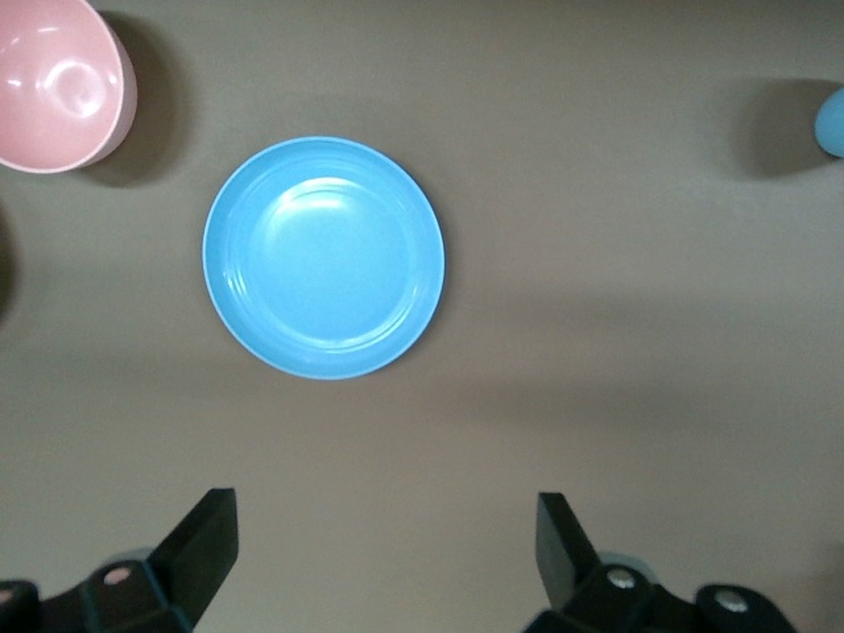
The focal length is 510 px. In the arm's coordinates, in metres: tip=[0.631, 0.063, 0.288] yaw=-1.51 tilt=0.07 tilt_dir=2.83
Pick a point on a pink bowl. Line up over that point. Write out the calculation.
Pink bowl: at (69, 91)
Going straight down, the gripper lands at: (417, 330)
Error right in the image ≈ -0.275 m
Error up in the image ≈ 0.197 m
Image right, in the arm's axes = (cos(yaw), sin(yaw)) = (cos(-1.51), sin(-1.51)) = (0.061, -0.998)
Image up, in the arm's axes = (-sin(yaw), cos(yaw)) = (0.998, 0.061)
Move = error right × image right + error up × image up = -0.275 × (0.061, -0.998) + 0.197 × (0.998, 0.061) = (0.180, 0.286) m
New position = tip + move = (0.631, 0.063) + (0.180, 0.286) = (0.811, 0.349) m
Length of the move = √(0.180² + 0.286²) = 0.338 m
Lined up before moving (within 0.02 m)? 0.338 ≥ 0.02, so no
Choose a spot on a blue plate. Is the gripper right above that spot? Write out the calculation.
Blue plate: at (323, 260)
Going straight down, the gripper lands at: (417, 330)
Error right in the image ≈ -0.080 m
Error up in the image ≈ 0.059 m
Image right, in the arm's axes = (cos(yaw), sin(yaw)) = (cos(-1.51), sin(-1.51)) = (0.061, -0.998)
Image up, in the arm's axes = (-sin(yaw), cos(yaw)) = (0.998, 0.061)
Move = error right × image right + error up × image up = -0.080 × (0.061, -0.998) + 0.059 × (0.998, 0.061) = (0.054, 0.083) m
New position = tip + move = (0.631, 0.063) + (0.054, 0.083) = (0.685, 0.146) m
Length of the move = √(0.054² + 0.083²) = 0.099 m
Lined up (within 0.02 m)? 0.099 ≥ 0.02, so no
